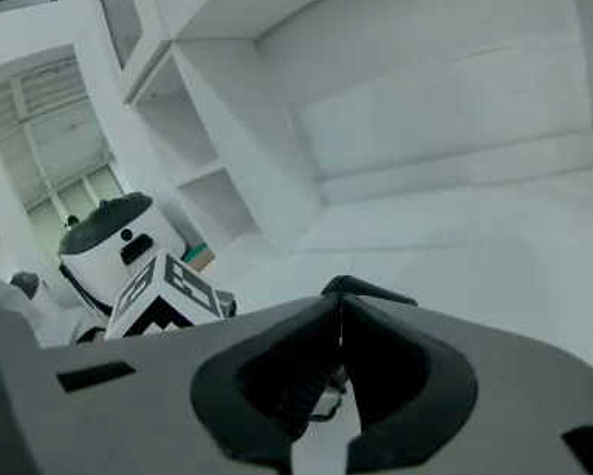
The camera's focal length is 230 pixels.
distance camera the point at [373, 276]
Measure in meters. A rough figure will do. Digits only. 0.38
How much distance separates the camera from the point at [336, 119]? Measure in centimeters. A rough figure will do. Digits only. 50
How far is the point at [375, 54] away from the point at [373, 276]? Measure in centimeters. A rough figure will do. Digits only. 44
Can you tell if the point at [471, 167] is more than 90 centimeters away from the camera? No
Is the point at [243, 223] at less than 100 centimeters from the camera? Yes
